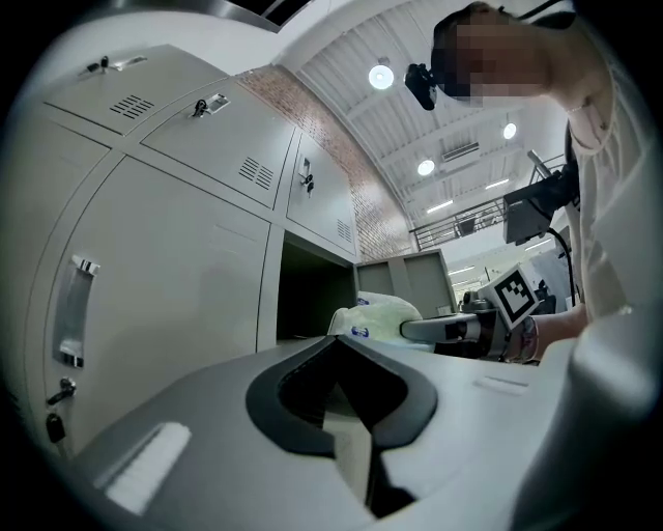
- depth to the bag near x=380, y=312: 0.222m
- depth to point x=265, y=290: 0.224m
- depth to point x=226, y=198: 0.208m
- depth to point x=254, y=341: 0.184m
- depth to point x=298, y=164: 0.389m
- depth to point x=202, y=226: 0.171m
